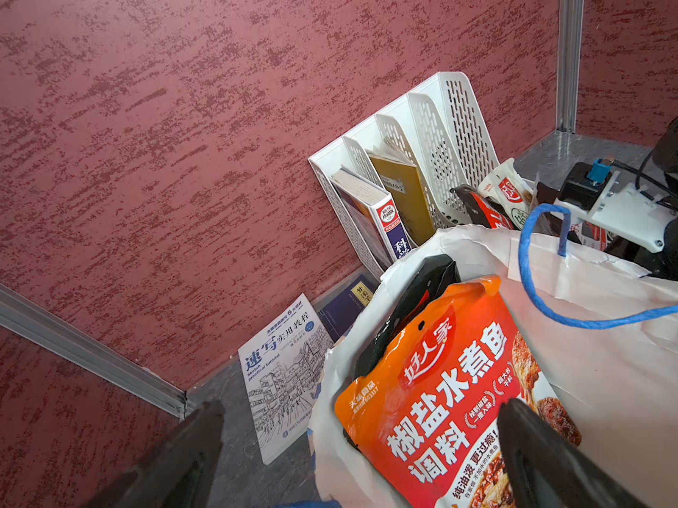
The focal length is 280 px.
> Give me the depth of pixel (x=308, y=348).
22.7 inches
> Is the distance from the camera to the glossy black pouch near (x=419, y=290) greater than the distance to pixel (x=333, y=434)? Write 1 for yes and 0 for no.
1
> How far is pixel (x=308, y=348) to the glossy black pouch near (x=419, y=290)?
14.6 inches
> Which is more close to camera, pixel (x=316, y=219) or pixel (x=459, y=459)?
pixel (x=459, y=459)
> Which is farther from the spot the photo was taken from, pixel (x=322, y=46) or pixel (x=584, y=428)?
pixel (x=322, y=46)
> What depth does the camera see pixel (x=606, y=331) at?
8.2 inches
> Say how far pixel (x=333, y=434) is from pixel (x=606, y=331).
8.8 inches
